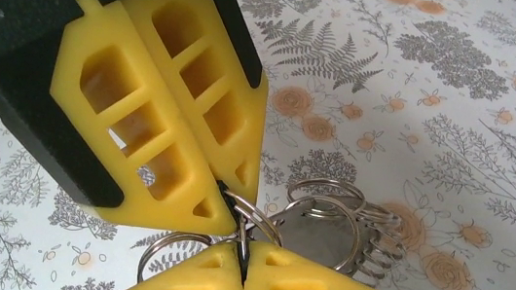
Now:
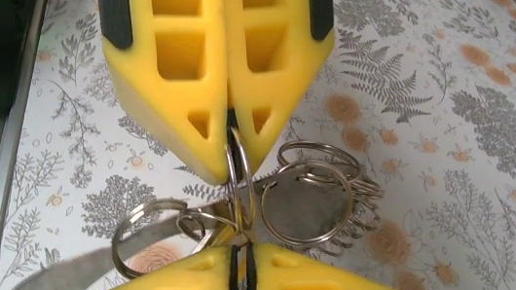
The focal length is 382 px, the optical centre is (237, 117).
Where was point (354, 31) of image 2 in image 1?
[273, 19]
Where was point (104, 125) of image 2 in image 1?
[33, 231]
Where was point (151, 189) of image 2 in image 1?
[111, 285]
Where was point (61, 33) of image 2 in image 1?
out of view
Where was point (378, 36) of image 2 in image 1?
[298, 14]
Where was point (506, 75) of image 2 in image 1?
[437, 3]
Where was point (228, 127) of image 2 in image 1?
moved
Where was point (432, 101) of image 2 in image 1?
[379, 57]
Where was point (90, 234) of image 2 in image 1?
out of view
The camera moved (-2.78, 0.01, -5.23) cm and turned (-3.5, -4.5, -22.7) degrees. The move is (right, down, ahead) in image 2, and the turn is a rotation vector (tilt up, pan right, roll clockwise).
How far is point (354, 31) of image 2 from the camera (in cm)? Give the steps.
Same point in image 1: (273, 19)
Lens distortion: small
With the camera's turn undone = (273, 19) rotated by (3.5, 4.5, 22.7) degrees = (345, 21)
Shift in y = 21 − 31 = -10 px
Pixels from centre = 21 − 117 = -96 px
Depth = (focal length × move down − pixels from centre × move ahead) / shift = (382 × 0.01 − (-96) × (-5.23)) / (-10) = (3.82 − 502.08) / (-10) = -498.26 / (-10) = 49.8 cm
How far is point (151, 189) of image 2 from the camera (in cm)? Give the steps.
Same point in image 1: (111, 285)
Lens distortion: small
With the camera's turn undone = (111, 285) rotated by (3.5, 4.5, 22.7) degrees = (97, 202)
Shift in x = 97 − 151 = -54 px
Pixels from centre = 97 − 237 = -140 px
Depth = (focal length × move right − pixels from centre × move ahead) / shift = (382 × (-2.78) − (-140) × (-5.23)) / (-54) = (-1061.96 − 732.2) / (-54) = -1794.16 / (-54) = 33.2 cm
